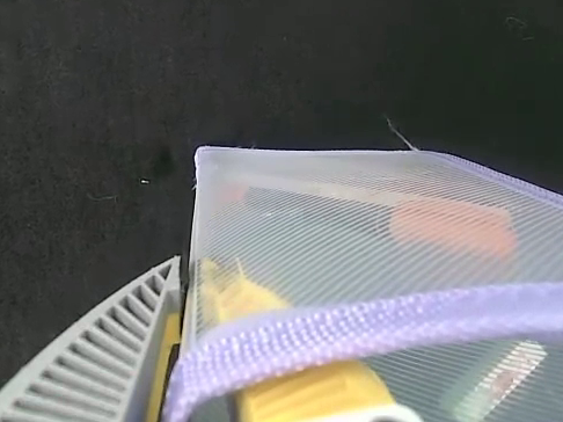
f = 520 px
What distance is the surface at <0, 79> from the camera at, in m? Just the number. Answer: 0.281
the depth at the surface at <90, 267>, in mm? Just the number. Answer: 278
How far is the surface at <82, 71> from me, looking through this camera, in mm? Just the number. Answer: 283
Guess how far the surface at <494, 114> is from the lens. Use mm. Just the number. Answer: 300
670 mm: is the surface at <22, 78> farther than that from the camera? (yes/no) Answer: no
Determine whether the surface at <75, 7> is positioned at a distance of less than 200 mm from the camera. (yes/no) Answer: no
